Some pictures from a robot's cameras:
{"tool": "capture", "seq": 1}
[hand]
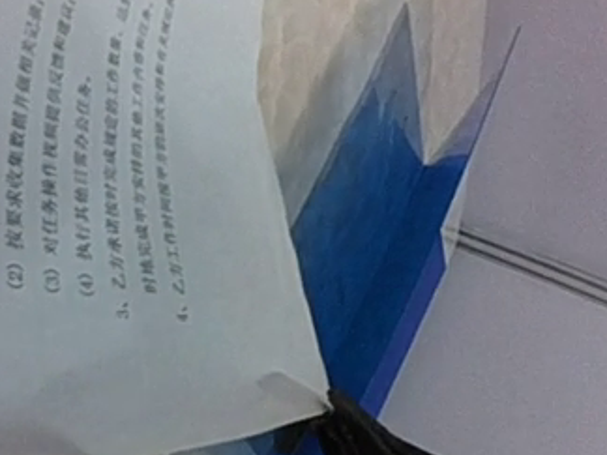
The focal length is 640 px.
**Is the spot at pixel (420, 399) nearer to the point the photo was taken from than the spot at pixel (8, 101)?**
no

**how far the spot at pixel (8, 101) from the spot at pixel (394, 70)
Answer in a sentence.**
Measured in 3D, the distance from the spot at pixel (8, 101) to the spot at pixel (394, 70) is 12.4 inches.

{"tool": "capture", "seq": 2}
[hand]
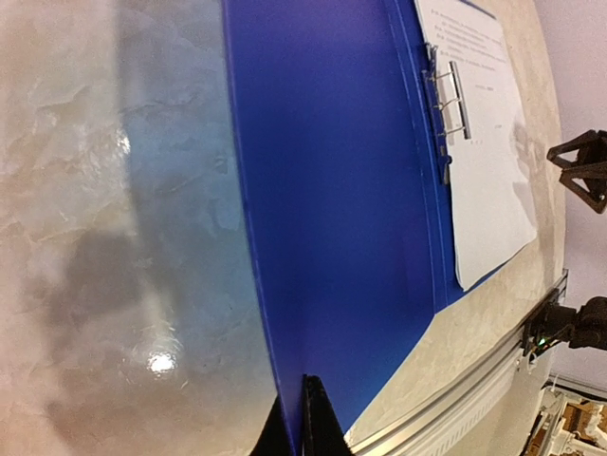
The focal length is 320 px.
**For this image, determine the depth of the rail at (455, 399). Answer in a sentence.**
The camera sees the rail at (455, 399) at a depth of 12.2 inches.

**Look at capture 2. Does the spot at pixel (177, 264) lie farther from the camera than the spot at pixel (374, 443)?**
no

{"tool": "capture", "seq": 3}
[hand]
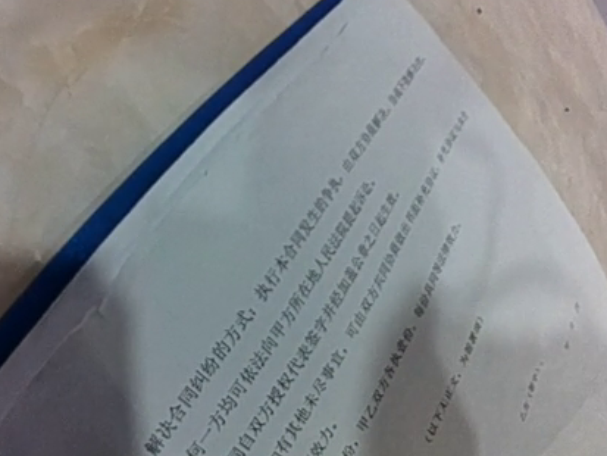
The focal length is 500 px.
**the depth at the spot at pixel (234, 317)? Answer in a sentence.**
The distance from the camera to the spot at pixel (234, 317) is 4.4 inches.

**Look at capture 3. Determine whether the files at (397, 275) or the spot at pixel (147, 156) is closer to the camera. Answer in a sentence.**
The nearer to the camera, of the files at (397, 275) and the spot at pixel (147, 156), is the spot at pixel (147, 156).

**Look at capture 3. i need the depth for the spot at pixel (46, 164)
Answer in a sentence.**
In camera coordinates, the spot at pixel (46, 164) has a depth of 3.7 inches.

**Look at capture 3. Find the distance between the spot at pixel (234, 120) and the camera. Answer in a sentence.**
Looking through the camera, the spot at pixel (234, 120) is about 4.9 inches away.

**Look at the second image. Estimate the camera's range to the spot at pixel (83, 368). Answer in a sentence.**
Seen from the camera, the spot at pixel (83, 368) lies at a depth of 4.9 inches.

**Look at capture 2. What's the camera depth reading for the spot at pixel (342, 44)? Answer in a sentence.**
The distance from the camera to the spot at pixel (342, 44) is 7.6 inches.

